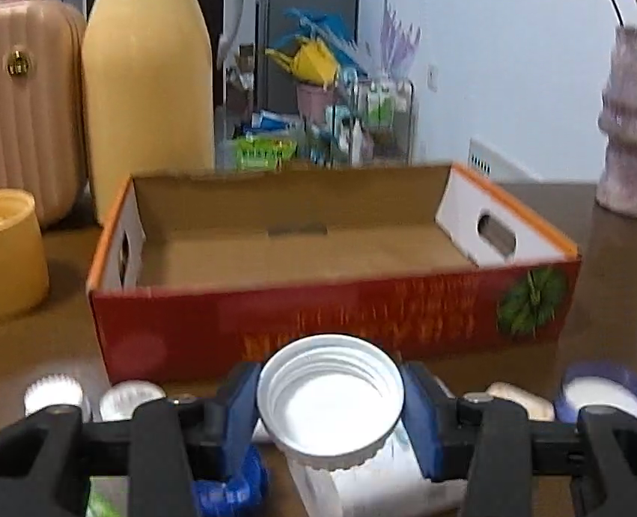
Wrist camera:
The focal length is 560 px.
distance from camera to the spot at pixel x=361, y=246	54.2 centimeters
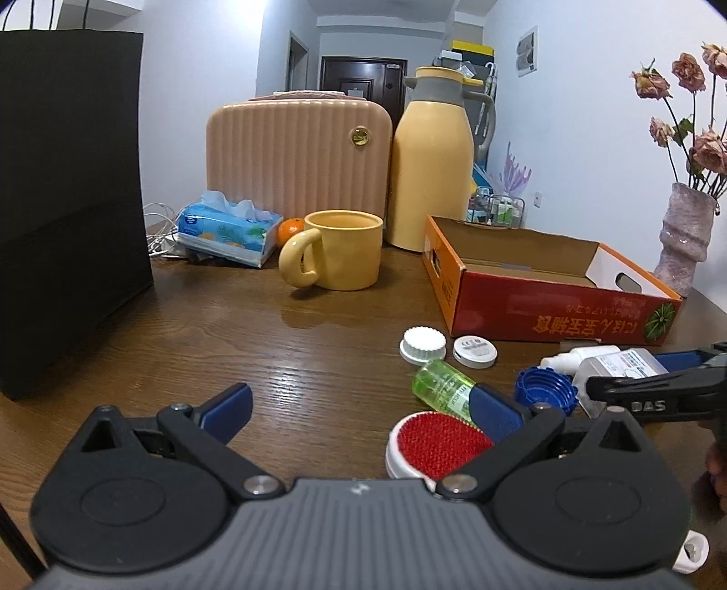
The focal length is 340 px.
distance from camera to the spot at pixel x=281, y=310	35.6 centimeters
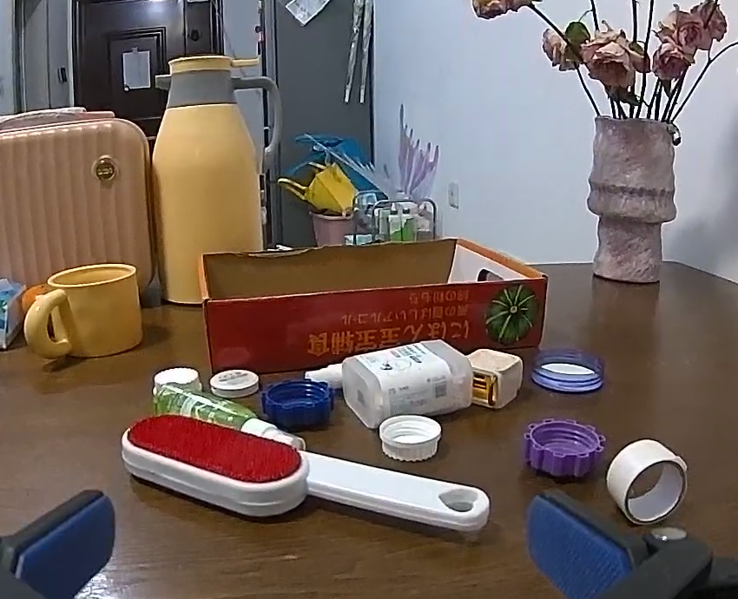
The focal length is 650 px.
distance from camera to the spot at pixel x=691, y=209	106.4 centimeters
